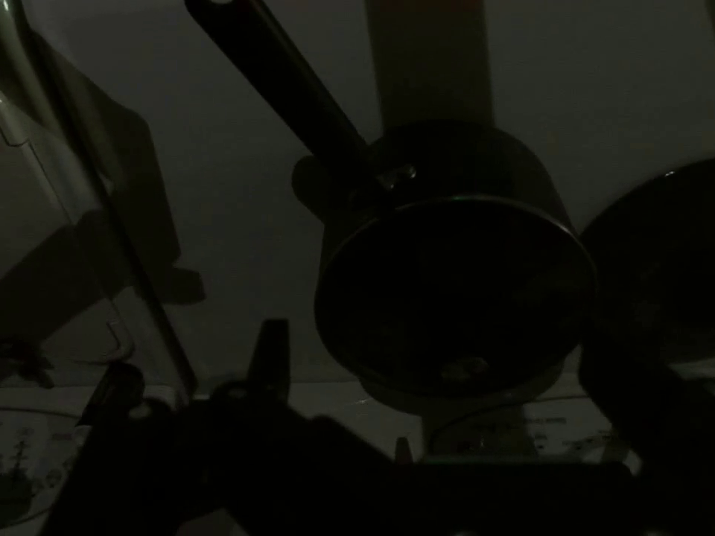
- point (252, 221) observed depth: 48.0 cm
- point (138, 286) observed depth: 53.1 cm
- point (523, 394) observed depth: 59.8 cm
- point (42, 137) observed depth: 42.4 cm
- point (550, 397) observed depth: 59.2 cm
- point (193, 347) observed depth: 59.4 cm
